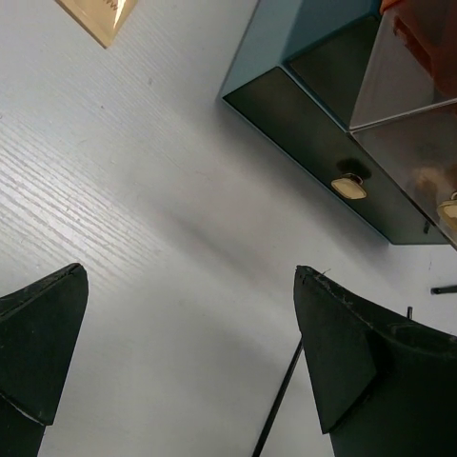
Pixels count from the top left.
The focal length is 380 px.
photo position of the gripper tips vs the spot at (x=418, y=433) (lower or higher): Higher.
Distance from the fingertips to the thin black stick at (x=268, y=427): 29 cm.
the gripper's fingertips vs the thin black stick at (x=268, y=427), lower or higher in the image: Higher.
